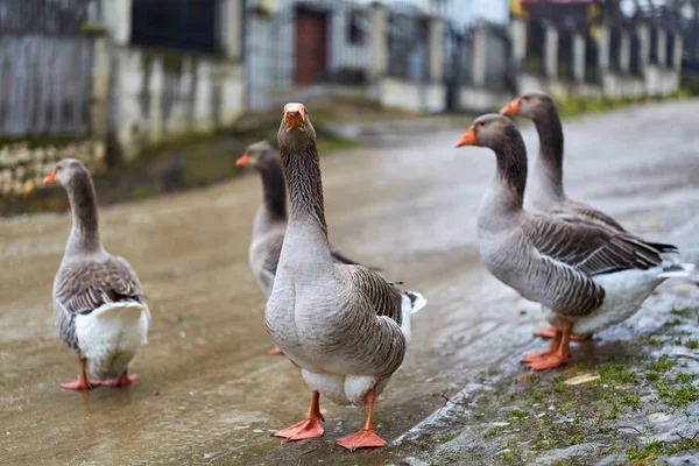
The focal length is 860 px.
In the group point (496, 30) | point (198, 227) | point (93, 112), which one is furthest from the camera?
point (496, 30)

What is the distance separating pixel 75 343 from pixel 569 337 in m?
3.50

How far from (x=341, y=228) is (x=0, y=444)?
6.74 m

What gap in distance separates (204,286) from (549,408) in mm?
4846

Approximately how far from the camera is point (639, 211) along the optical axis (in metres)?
10.8

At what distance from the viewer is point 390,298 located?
17.0ft

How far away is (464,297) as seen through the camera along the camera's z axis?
816cm

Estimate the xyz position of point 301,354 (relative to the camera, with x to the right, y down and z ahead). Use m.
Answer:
(-0.26, 0.66, 4.65)

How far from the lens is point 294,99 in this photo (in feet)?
74.9

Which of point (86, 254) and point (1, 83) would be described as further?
point (1, 83)

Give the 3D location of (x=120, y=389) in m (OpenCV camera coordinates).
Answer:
(-1.67, 1.14, 6.27)

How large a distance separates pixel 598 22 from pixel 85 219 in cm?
3398

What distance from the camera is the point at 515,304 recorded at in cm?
777

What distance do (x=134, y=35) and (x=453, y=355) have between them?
38.1ft

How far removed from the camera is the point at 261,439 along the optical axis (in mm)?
5098

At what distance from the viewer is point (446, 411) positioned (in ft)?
17.3

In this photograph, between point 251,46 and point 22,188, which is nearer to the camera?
point 22,188

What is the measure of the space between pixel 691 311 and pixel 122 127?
37.0 ft

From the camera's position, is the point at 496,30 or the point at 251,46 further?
the point at 496,30

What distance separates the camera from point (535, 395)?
210 inches

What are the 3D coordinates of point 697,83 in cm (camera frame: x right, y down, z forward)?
(1528, -658, 3784)

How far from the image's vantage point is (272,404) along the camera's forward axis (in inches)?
229

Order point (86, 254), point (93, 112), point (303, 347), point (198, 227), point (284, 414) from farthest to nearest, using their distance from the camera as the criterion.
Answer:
point (93, 112) > point (198, 227) > point (86, 254) > point (284, 414) > point (303, 347)
